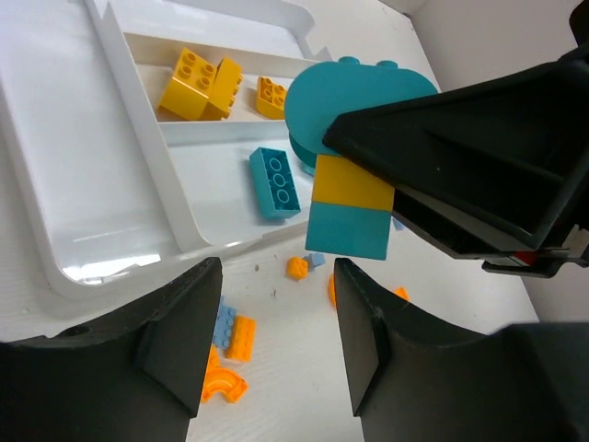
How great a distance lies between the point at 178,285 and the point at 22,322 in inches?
6.17

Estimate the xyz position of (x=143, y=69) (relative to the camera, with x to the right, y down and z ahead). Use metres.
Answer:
(-0.132, -0.135, 0.308)

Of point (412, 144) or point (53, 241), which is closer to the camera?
point (412, 144)

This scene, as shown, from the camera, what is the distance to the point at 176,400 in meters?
0.093

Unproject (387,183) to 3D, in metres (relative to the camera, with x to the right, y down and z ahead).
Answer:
(0.036, -0.017, 0.140)

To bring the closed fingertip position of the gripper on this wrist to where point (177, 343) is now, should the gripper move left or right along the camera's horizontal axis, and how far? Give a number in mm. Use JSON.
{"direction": "left", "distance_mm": 26}

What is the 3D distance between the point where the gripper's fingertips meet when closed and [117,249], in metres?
0.152

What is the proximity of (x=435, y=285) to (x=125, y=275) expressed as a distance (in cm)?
39.6

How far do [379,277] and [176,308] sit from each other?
0.343m

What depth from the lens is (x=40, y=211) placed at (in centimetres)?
19.2

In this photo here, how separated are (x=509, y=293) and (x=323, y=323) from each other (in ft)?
1.434

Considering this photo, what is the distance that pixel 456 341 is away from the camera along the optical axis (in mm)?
64

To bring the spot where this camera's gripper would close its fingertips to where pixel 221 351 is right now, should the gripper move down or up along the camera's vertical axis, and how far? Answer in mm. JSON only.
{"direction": "down", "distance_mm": 77}

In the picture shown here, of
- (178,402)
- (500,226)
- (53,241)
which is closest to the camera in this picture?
(178,402)

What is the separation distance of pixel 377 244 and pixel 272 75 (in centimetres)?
33.1

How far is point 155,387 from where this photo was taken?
0.079 meters

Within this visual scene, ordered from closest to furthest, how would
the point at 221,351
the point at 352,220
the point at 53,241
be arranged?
1. the point at 352,220
2. the point at 53,241
3. the point at 221,351

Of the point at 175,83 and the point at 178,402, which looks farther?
the point at 175,83

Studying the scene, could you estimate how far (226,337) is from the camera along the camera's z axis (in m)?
0.272

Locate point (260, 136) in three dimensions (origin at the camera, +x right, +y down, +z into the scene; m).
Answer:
(-0.036, -0.090, 0.361)

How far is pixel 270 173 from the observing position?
33.5 cm

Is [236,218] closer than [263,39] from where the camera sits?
Yes

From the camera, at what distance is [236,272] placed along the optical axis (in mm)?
300

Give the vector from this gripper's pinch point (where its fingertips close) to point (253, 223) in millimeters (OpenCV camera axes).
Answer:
(-33, -19, 176)

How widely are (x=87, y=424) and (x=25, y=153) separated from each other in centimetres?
19.4

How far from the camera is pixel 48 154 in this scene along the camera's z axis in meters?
0.240

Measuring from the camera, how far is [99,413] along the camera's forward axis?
0.061 metres
